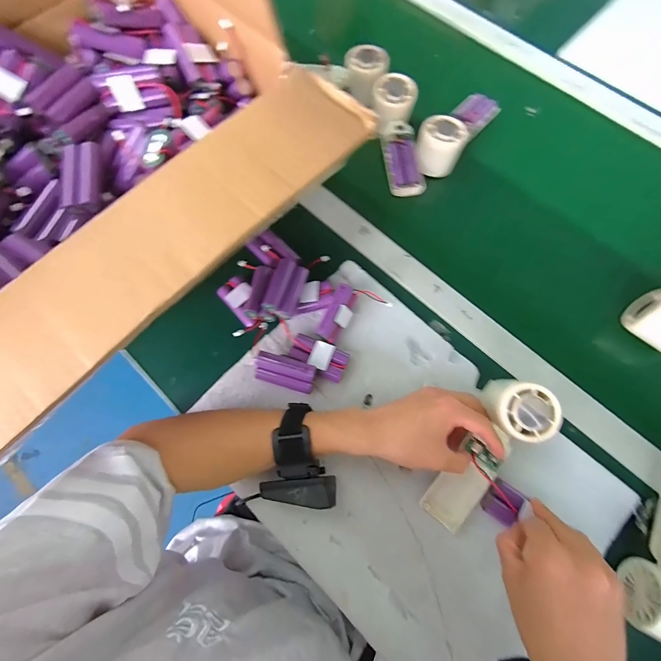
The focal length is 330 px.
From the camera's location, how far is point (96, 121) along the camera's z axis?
353 millimetres

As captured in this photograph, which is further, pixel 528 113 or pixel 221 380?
pixel 528 113

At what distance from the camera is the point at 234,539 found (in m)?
0.418

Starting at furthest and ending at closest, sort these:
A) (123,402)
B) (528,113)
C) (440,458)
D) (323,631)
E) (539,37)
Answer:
(539,37), (528,113), (123,402), (323,631), (440,458)

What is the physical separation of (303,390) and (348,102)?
277 millimetres

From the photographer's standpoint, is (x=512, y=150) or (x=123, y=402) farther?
(x=512, y=150)

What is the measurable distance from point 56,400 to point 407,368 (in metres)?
0.320

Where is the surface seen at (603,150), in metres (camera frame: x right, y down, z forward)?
(0.422, -0.277, 0.502)

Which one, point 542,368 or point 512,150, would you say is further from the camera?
point 512,150

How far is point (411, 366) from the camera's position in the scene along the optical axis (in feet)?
1.255

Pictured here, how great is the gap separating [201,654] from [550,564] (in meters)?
0.248

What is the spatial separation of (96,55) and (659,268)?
2.390 ft

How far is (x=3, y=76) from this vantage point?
310 mm

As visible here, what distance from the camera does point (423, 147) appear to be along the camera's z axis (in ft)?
1.452

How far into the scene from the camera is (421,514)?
1.080ft

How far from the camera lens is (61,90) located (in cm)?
33.2

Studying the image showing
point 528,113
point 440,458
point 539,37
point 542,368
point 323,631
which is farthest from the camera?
point 539,37

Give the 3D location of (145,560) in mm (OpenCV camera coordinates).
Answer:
(-145, 181, 256)

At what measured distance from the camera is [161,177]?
270mm

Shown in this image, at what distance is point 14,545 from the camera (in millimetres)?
191

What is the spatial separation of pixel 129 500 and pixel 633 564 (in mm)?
454

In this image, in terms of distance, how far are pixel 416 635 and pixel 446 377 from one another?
24.5 centimetres

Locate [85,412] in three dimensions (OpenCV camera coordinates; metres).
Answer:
(-0.324, 0.108, 0.431)
